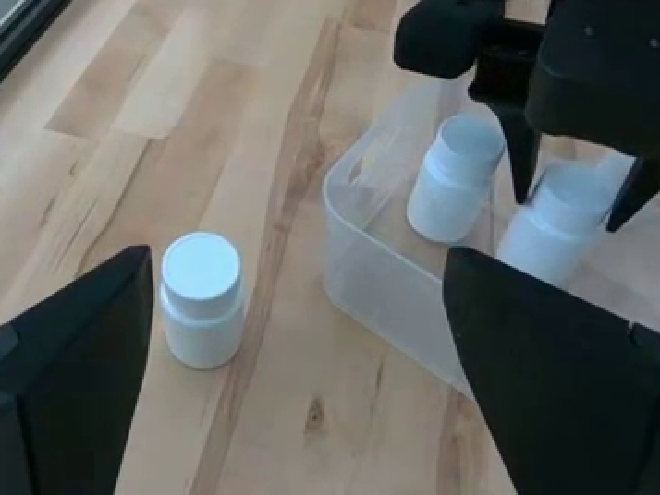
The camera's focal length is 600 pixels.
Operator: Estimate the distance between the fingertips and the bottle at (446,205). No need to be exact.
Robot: Approximately 0.26 m.
